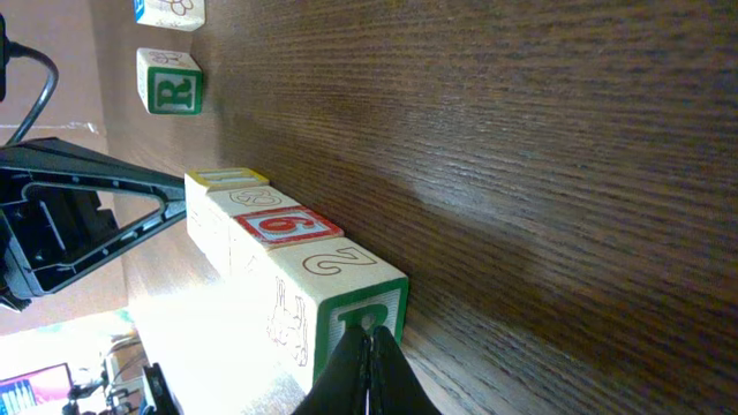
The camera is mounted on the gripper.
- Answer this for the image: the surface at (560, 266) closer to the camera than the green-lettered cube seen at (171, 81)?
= Yes
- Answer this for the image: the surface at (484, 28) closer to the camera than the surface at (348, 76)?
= Yes
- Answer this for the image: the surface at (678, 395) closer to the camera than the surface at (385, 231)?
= Yes
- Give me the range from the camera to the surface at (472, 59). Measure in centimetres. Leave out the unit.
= 8.3
